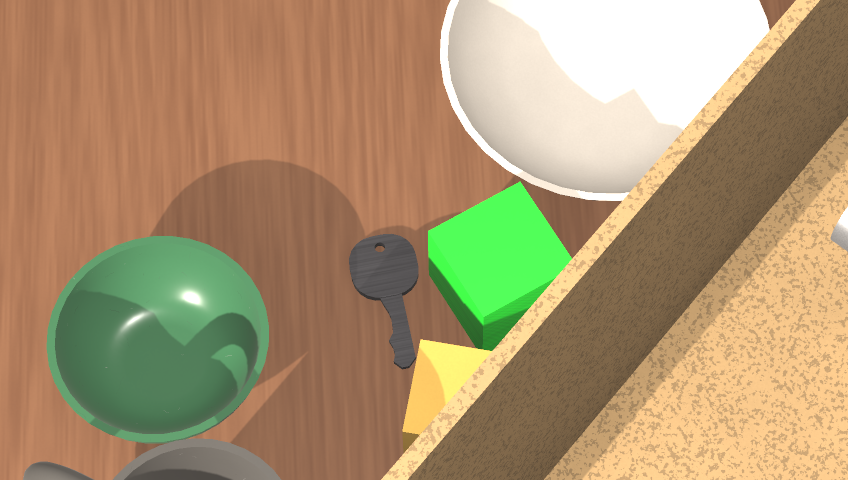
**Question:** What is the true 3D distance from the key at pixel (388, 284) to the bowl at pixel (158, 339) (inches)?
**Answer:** 3.5 inches.

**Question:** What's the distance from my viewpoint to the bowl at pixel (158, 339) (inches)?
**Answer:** 35.6 inches.

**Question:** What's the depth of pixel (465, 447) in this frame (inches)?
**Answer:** 29.2 inches.

